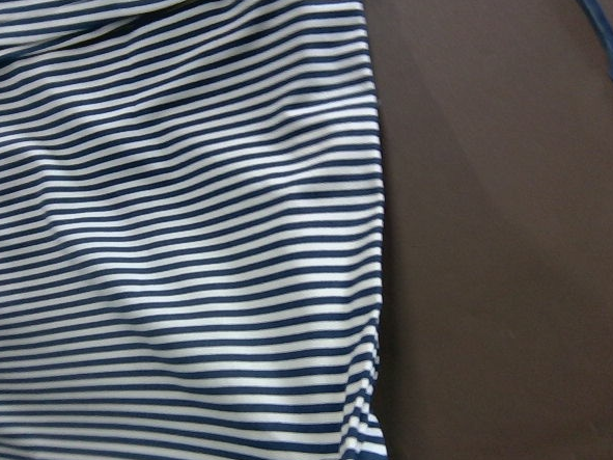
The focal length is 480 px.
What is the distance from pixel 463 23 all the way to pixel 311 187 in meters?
0.099

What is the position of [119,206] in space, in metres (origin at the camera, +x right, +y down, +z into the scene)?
(-0.102, -0.013, 0.262)

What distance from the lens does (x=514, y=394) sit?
8.50 inches

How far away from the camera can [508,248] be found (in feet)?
0.700

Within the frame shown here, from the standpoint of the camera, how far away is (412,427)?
227 mm

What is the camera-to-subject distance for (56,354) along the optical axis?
26.7cm

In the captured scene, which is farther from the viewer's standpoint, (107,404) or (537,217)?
(107,404)

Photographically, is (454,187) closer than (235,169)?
Yes

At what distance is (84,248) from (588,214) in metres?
0.248

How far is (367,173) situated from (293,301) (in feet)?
0.234

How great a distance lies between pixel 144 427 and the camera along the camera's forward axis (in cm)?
25.2

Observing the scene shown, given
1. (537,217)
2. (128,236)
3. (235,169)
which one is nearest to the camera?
(537,217)

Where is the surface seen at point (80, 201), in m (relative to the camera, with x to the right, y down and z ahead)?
(-0.125, -0.016, 0.265)

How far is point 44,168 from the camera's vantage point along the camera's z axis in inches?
10.55

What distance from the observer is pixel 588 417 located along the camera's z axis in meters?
0.209

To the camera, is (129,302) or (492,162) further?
(129,302)

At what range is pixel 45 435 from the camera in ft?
0.879

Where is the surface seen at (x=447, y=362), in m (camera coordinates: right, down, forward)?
(0.065, 0.061, 0.222)

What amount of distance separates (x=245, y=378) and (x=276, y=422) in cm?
2.5

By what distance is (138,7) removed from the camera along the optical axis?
9.77 inches

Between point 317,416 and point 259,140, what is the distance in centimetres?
13.4

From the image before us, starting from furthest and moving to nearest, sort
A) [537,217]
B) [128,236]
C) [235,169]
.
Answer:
[128,236], [235,169], [537,217]

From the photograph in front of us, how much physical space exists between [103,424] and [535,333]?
226 millimetres
